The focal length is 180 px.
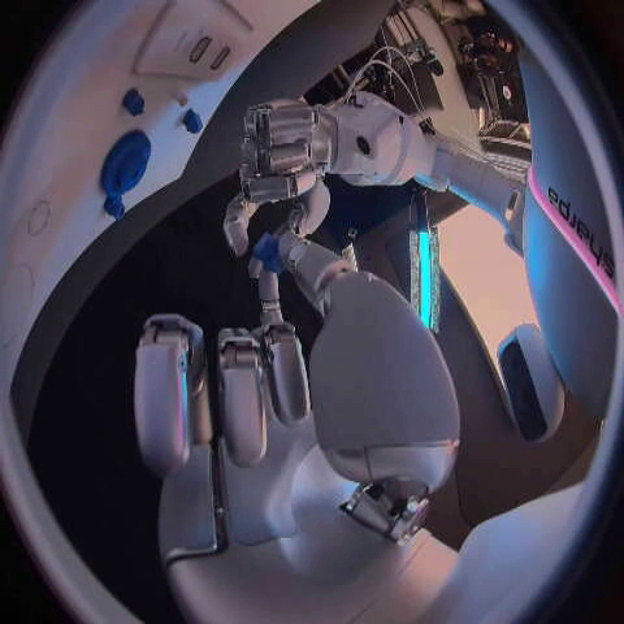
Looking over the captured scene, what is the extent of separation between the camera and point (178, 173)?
0.221 m

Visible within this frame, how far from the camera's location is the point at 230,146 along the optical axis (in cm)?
34.2

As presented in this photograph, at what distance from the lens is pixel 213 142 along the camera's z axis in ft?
0.842

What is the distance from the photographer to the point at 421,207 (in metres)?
0.595

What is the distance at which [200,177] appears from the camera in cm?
33.7

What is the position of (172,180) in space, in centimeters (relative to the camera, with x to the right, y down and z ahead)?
(-23.5, -18.1, 21.7)

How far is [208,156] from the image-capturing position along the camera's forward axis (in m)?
0.286

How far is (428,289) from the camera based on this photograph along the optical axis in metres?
0.612

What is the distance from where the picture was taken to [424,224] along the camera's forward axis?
59.9cm

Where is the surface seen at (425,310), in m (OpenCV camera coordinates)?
(0.488, -0.001, 0.628)

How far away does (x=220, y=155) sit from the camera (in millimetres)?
335
